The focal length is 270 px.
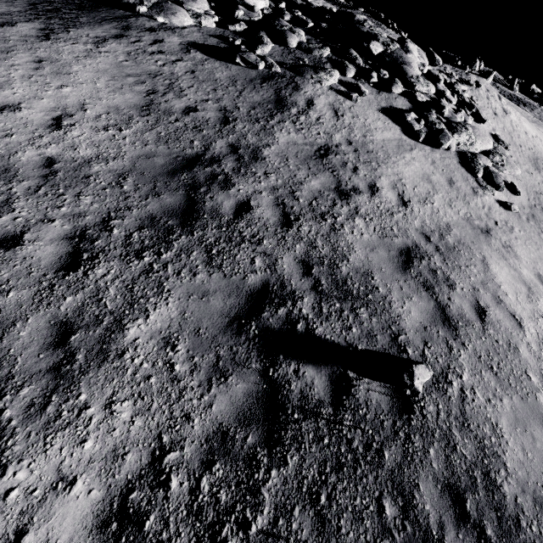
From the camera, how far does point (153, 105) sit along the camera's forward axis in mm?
7703

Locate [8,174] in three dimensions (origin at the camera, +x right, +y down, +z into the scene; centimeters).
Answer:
(-509, -188, 525)

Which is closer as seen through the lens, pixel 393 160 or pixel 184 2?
pixel 393 160

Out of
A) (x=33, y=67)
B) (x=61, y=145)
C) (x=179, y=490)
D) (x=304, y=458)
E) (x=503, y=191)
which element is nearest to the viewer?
(x=179, y=490)

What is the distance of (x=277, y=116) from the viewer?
8.73 m

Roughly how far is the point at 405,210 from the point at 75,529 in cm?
898

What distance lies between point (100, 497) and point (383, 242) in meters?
6.79

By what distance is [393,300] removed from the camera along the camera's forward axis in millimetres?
5578

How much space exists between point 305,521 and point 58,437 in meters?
3.00

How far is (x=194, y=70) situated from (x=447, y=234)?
9.72 m

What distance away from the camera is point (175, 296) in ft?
15.0

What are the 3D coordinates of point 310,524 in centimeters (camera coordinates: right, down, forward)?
(47, 301, 323)

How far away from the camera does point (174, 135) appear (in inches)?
285

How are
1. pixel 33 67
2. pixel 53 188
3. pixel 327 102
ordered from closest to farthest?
pixel 53 188
pixel 33 67
pixel 327 102

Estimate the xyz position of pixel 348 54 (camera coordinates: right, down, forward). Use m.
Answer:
(3.38, -9.55, 11.96)

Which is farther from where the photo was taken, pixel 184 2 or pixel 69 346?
pixel 184 2

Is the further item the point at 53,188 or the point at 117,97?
the point at 117,97

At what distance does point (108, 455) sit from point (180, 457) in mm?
792

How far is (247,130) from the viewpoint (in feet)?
26.4

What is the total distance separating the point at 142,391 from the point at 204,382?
0.80 meters

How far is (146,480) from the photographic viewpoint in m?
3.04

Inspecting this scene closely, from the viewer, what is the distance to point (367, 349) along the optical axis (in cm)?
478

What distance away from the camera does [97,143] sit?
6395mm
